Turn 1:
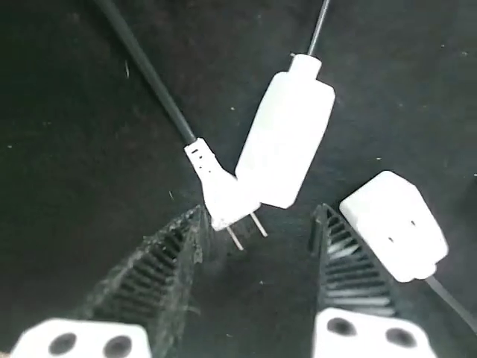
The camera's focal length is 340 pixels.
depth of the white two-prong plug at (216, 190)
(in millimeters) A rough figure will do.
142 mm.

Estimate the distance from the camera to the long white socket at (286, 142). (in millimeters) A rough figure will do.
134 mm.

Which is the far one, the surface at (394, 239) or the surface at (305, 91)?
The surface at (394, 239).

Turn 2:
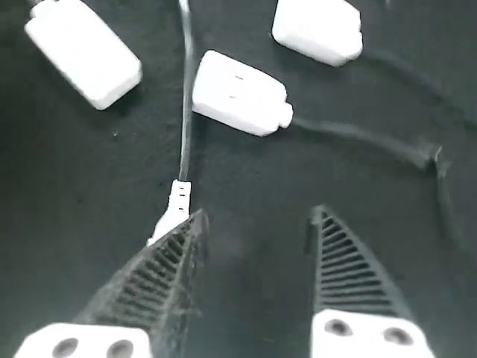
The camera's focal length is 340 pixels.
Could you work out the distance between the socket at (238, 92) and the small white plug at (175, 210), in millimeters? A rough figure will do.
72 mm.

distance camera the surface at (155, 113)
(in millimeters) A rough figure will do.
188 mm.

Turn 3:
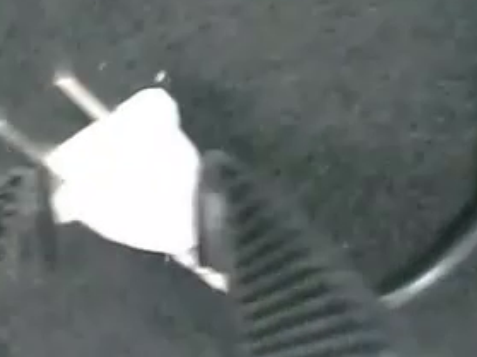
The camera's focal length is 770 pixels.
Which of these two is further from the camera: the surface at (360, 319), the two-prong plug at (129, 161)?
The two-prong plug at (129, 161).

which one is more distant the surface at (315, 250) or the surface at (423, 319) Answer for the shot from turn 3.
The surface at (423, 319).

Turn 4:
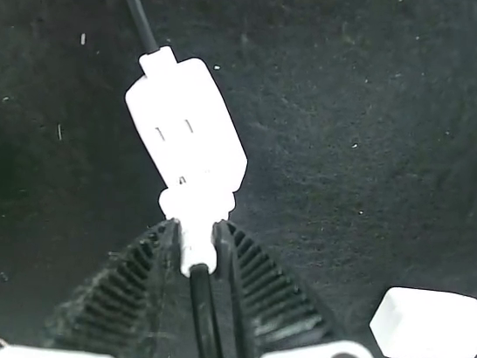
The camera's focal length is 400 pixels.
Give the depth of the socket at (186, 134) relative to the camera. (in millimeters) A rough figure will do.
132 mm.

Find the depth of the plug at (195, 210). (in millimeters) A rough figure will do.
133 mm.

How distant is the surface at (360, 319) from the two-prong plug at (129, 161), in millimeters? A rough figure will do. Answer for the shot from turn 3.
48 mm.

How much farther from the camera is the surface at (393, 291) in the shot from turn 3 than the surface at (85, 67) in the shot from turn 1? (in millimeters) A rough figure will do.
24 mm.

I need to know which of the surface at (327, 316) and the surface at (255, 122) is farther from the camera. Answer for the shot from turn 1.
The surface at (255, 122).

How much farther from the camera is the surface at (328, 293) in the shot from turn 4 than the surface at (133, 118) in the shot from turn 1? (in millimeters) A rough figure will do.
52 mm.

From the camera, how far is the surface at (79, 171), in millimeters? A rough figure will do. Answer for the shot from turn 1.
150 mm.

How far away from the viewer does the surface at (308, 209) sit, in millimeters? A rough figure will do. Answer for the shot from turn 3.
150 mm.

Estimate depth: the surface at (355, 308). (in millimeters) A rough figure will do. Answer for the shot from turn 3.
100 mm.

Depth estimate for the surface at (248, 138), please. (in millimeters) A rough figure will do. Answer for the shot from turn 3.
142 mm.

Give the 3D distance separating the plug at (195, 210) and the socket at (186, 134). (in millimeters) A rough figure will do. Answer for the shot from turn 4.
25 mm.

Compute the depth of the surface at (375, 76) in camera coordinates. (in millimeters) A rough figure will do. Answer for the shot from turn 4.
143 mm.

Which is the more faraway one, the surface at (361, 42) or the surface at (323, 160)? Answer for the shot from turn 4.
The surface at (323, 160).

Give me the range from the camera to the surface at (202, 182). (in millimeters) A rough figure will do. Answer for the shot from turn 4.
133 mm.

